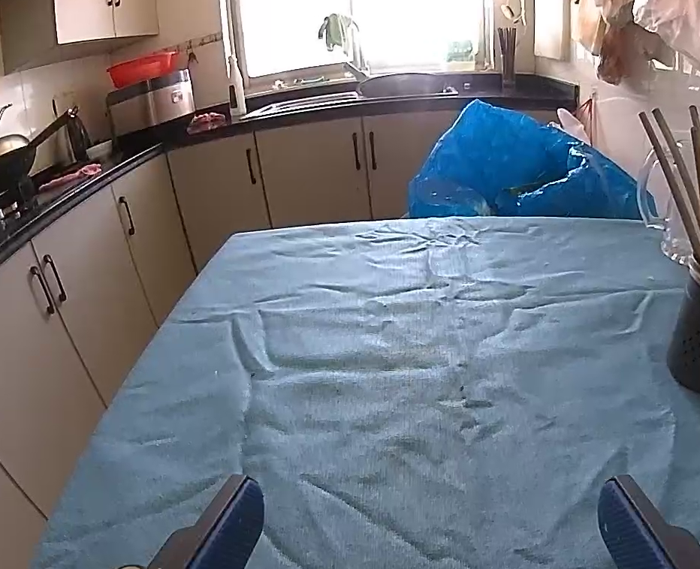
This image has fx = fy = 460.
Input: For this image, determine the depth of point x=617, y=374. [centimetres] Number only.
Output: 31.7
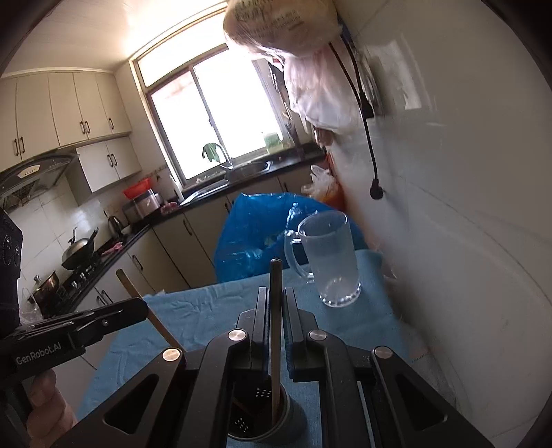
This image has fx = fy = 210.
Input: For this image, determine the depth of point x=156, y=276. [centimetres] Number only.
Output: 145.3
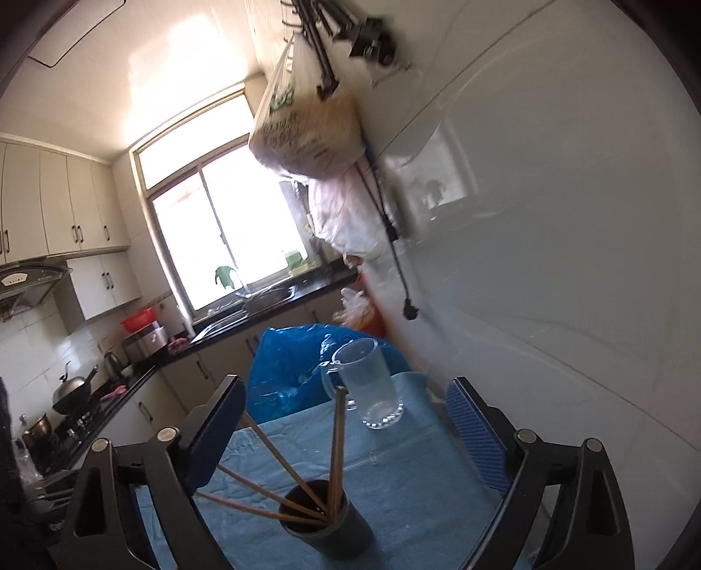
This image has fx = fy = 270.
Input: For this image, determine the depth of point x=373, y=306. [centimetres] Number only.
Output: 130.8
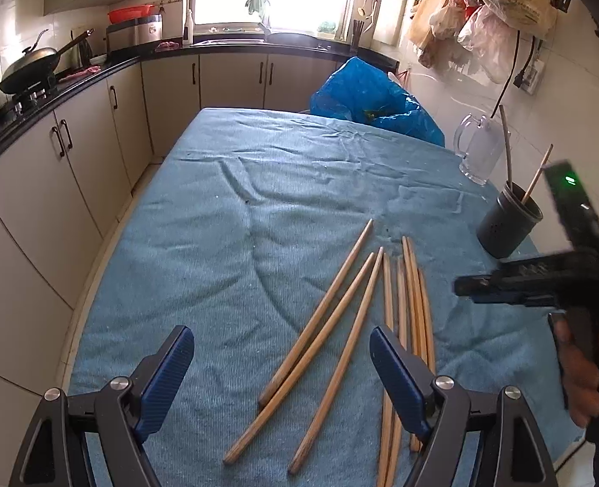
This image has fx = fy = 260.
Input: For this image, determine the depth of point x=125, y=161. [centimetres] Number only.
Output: 113.6
